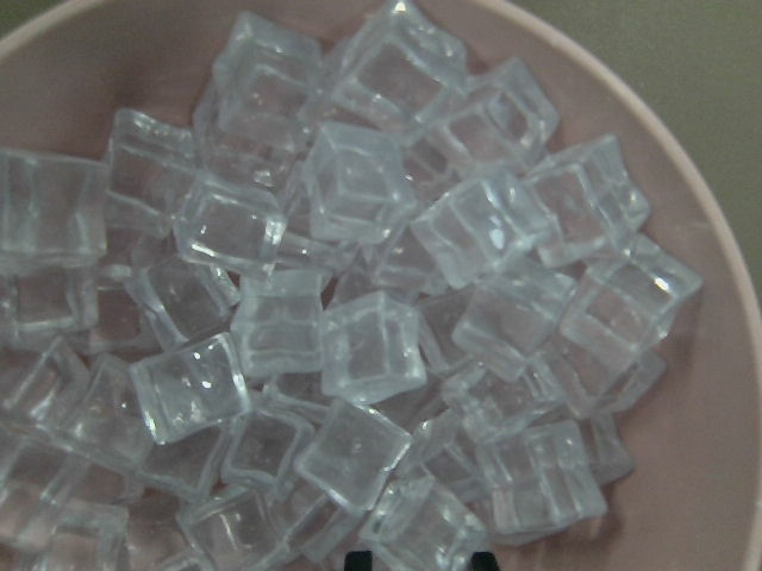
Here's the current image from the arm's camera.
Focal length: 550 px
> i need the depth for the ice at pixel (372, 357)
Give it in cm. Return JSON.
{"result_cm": 15.1}
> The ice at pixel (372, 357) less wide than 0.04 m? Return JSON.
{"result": true}
